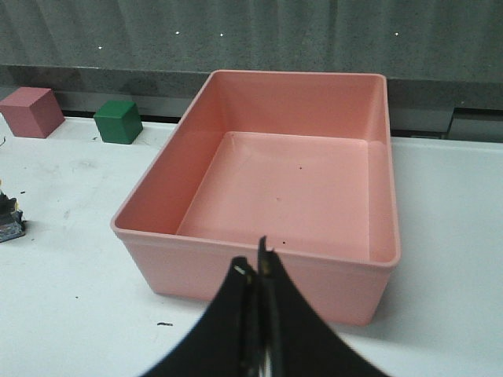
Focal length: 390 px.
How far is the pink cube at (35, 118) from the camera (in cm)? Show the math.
Real span ~ 9.4 cm
Edge pixels: (18, 88), (46, 137)
Span in pixels = sqrt((46 - 18)**2 + (137 - 88)**2) = 56 px
Distance = focal length * real span / span in pixels = 390 * 9.4 / 56 = 65.5 cm
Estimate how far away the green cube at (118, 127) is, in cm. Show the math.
Real span ~ 7.1 cm
Edge pixels: (112, 100), (123, 143)
Span in pixels = sqrt((123 - 112)**2 + (143 - 100)**2) = 44 px
Distance = focal length * real span / span in pixels = 390 * 7.1 / 44 = 62.9 cm
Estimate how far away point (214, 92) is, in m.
0.556
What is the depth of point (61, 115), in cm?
67.6
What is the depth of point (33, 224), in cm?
49.0
